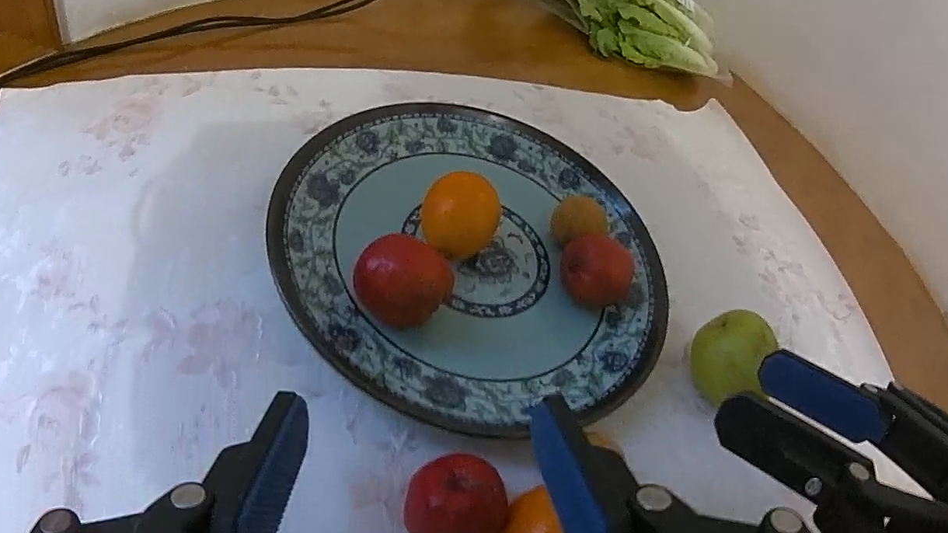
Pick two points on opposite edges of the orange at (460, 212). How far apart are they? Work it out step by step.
Physical span ≈ 3.2 cm
Endpoints: (429, 188), (492, 237)
Apparent span = sqrt((492 - 429)^2 + (237 - 188)^2) = 80 px
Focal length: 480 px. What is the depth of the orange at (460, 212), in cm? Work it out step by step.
Depth = focal length * physical span / apparent span = 480 * 3.2 / 80 = 19.2 cm
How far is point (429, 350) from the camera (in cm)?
17.2
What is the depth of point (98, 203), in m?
0.187
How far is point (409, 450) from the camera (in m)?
0.154
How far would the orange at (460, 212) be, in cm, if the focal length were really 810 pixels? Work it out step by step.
Depth = focal length * physical span / apparent span = 810 * 3.2 / 80 = 32.4 cm
